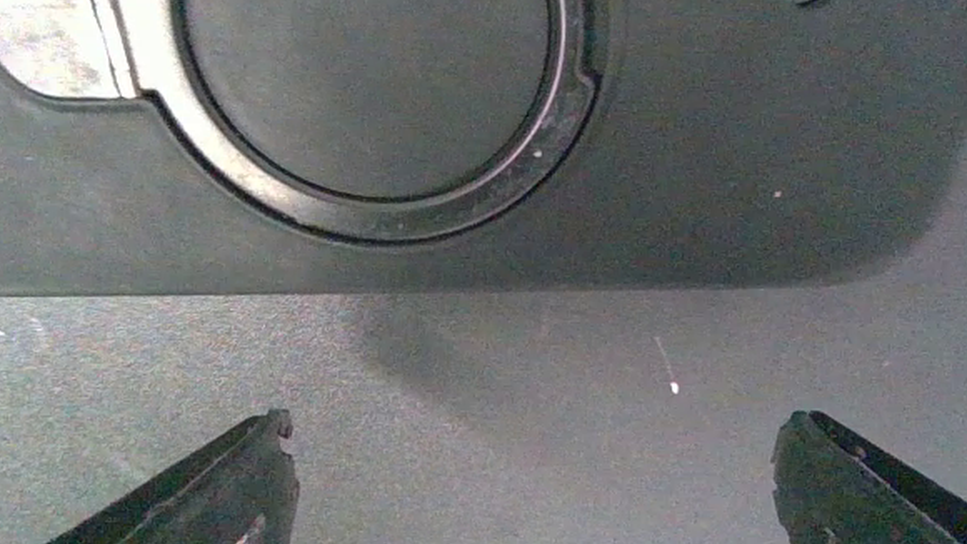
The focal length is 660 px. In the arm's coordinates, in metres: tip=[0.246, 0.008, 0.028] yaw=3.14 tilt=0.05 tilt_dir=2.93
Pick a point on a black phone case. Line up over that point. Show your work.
Black phone case: pixel (742, 117)
Going straight down, the gripper lands at: (529, 355)
Error right in the picture ≈ 0.031 m
Error up in the picture ≈ 0.043 m
Picture right, in the arm's axes = (cos(yaw), sin(yaw)) = (cos(3.14), sin(3.14)) = (-1.000, 0.002)
Picture up, in the arm's axes = (-sin(yaw), cos(yaw)) = (-0.002, -1.000)
Move = error right × picture right + error up × picture up = 0.031 × (-1.000, 0.002) + 0.043 × (-0.002, -1.000) = (-0.031, -0.043) m
New position = tip + move = (0.246, 0.008) + (-0.031, -0.043) = (0.215, -0.035) m
Length of the move = √((-0.031)² + (-0.043)²) = 0.053 m
Lined up before the move (within 0.02 m)? 0.053 ≥ 0.02, so no
